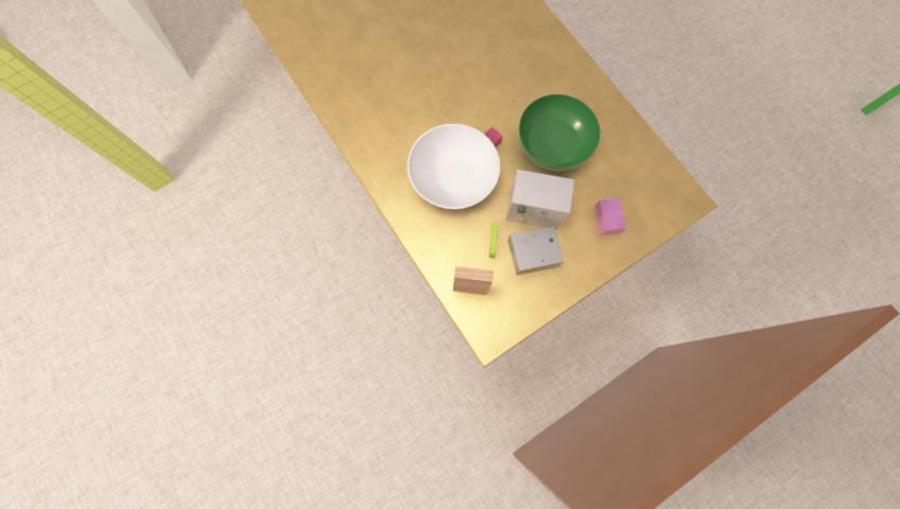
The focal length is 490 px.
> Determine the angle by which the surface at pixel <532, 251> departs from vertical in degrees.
89
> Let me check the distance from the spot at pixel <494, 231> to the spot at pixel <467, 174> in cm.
15.0
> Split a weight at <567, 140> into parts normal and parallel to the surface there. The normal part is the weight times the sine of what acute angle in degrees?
90
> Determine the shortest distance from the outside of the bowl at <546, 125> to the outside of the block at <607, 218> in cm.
8.5
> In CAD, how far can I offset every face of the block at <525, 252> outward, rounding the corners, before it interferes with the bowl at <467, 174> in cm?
9.1
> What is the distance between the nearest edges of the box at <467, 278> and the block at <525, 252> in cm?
6.5
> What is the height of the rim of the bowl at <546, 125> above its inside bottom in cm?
5.3
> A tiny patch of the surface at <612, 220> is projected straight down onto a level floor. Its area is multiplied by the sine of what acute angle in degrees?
90
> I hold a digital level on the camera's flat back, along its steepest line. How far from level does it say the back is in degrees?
15
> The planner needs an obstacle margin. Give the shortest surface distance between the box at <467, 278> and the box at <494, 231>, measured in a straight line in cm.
5.9
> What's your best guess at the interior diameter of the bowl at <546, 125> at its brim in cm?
17.3
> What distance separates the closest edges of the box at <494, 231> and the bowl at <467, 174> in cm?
5.1
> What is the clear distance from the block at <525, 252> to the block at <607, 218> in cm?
10.4
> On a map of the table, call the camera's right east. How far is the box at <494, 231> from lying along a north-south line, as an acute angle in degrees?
2
